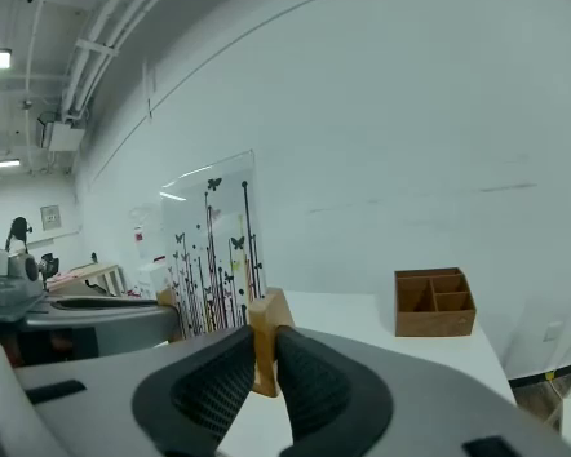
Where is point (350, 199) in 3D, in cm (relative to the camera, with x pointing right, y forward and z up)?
(28.0, 81.7, 12.4)

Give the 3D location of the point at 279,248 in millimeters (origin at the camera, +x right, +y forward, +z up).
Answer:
(-29, 1009, -104)

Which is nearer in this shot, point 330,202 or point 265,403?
point 265,403

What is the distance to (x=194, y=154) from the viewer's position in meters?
1.15

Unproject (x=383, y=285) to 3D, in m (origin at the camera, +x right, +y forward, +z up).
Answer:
(0.438, 0.816, -0.254)

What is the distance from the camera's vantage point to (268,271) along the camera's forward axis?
3.504ft

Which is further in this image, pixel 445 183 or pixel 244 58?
pixel 244 58

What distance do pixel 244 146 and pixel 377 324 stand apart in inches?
38.68

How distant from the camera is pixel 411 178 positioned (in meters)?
0.70

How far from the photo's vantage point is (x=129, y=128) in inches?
58.30

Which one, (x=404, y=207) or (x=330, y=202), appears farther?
(x=330, y=202)

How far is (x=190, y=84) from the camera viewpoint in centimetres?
105.9

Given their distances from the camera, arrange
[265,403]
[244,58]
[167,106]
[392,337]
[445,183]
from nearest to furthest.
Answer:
[265,403]
[392,337]
[445,183]
[244,58]
[167,106]

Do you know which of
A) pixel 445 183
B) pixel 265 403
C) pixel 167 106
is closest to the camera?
pixel 265 403

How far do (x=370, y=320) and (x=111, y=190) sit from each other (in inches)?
113.04

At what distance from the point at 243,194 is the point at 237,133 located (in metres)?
1.03

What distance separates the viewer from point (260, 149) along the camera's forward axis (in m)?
0.95

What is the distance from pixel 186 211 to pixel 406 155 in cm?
83.1

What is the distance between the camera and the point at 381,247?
2.608 ft

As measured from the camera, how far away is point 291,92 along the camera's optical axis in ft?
2.68

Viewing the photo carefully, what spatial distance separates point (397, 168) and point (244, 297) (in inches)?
31.98

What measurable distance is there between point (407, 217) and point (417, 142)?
0.30 meters

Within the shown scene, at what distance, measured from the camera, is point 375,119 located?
2.315 ft
